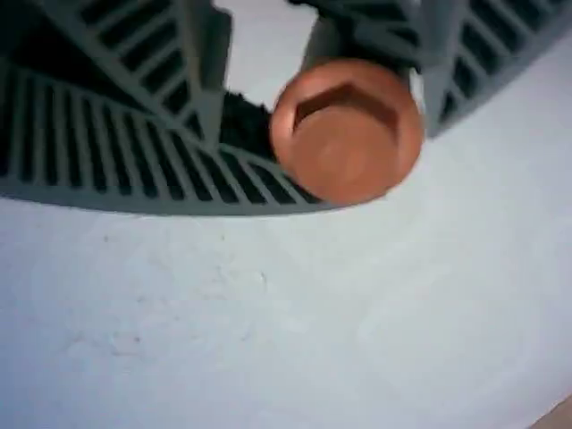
Question: What's the camera depth reading for the point at (179, 355)?
Answer: 23.1 centimetres

Question: dist the point at (150, 347) to the point at (75, 393)?
Answer: 4.4 centimetres

Question: the depth at the point at (399, 405)?
Answer: 22.6 centimetres

Question: Depth to the point at (398, 384), please.
Answer: 23.0 centimetres

